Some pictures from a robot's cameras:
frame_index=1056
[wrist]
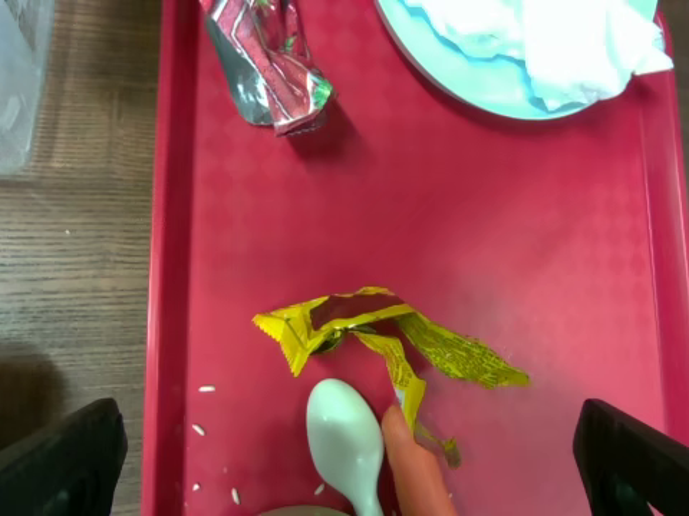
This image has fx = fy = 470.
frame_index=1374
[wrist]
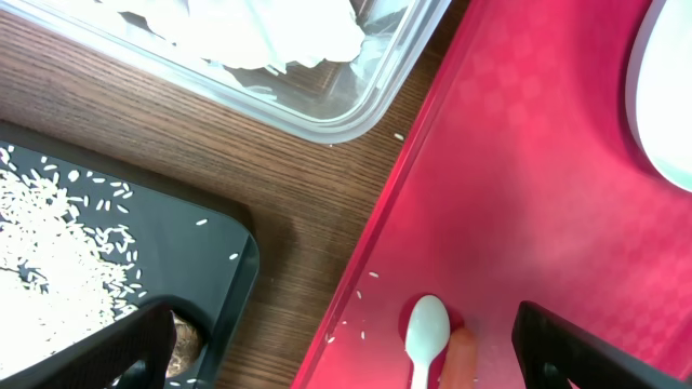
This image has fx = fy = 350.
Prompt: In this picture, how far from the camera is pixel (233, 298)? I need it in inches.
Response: 8.8

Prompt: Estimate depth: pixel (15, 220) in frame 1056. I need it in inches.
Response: 7.7

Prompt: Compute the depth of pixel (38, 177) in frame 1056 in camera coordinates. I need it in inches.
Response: 7.9

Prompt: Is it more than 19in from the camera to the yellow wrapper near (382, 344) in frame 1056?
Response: No.

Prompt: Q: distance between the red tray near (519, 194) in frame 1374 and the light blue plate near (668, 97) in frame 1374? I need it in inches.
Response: 4.1

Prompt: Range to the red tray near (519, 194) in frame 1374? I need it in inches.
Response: 9.1

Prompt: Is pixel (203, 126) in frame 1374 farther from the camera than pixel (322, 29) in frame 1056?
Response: No.

